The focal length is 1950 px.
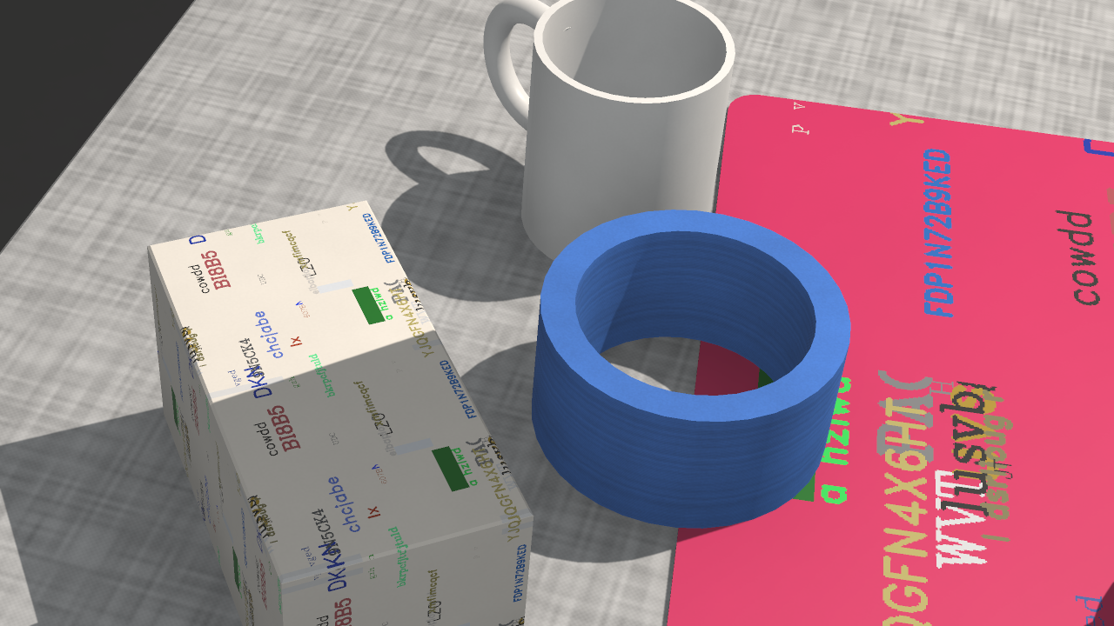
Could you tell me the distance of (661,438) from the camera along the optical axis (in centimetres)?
58.4

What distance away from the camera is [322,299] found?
0.571m

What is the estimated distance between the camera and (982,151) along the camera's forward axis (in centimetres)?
76.3

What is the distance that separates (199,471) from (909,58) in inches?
14.65

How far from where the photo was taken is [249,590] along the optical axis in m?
0.545

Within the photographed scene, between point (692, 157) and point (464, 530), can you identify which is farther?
point (692, 157)

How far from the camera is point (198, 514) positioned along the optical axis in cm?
60.3

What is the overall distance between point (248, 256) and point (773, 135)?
25.7 cm

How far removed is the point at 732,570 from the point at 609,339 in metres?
0.102

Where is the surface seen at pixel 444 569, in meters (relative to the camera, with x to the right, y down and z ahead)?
(-0.030, 0.068, 0.516)

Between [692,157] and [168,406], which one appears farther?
[692,157]

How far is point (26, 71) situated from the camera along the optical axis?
1763 mm

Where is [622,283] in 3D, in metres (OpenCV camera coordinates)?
(0.022, -0.010, 0.648)

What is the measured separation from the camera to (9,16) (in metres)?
1.824

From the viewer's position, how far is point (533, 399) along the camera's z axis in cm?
63.7

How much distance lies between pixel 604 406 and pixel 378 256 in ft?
0.268

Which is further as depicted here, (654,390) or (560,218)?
(560,218)
